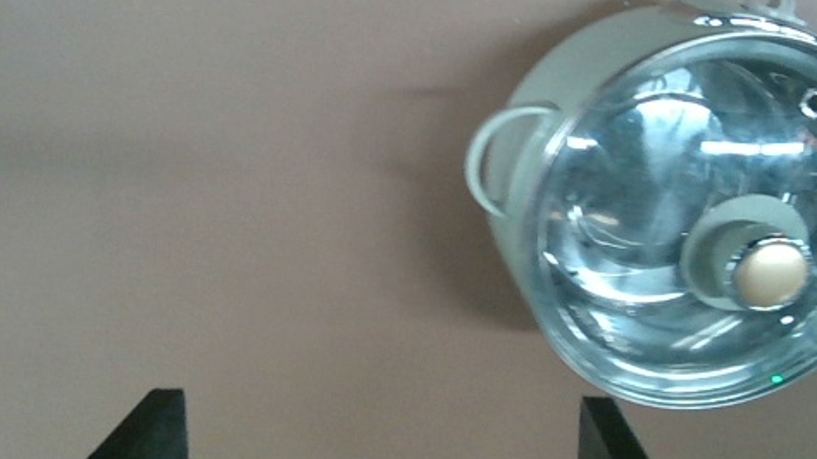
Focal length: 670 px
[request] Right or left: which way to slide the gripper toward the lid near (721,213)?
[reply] Right
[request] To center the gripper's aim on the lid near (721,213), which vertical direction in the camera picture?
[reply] Up
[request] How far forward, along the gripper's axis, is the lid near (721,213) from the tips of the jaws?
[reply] About 194 mm
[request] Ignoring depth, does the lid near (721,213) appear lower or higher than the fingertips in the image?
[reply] Higher
